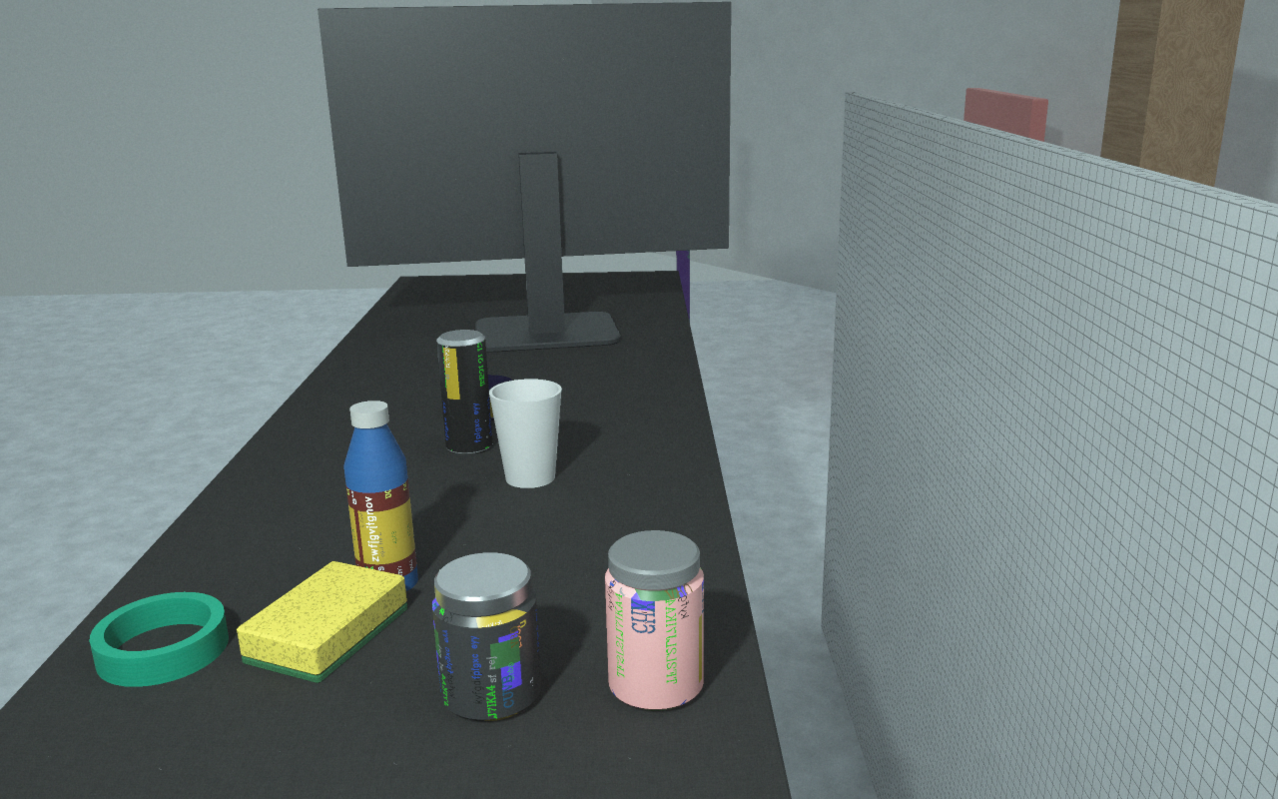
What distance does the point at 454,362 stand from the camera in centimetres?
112.7

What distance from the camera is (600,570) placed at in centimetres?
91.2

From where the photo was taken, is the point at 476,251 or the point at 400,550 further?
the point at 476,251

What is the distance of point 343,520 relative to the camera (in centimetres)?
101.6

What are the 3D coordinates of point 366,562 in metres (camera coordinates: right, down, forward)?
(-0.228, 0.137, 0.868)

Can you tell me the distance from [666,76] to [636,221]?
0.22 metres

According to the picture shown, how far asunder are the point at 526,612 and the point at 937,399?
0.86m

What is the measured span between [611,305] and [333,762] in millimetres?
1198

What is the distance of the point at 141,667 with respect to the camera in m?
0.76

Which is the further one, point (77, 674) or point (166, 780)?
point (77, 674)

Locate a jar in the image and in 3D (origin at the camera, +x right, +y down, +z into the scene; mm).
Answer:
[655, 619], at (11, 147, 691)

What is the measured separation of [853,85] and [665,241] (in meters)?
3.62

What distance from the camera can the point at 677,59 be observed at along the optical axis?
1.52m

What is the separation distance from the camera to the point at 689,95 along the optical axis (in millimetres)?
1541

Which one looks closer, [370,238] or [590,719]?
[590,719]

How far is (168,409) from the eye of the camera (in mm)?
3779

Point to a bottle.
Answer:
(379, 495)

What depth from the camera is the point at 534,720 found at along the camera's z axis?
0.72m

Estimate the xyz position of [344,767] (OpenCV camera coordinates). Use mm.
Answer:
(-191, 239, 673)
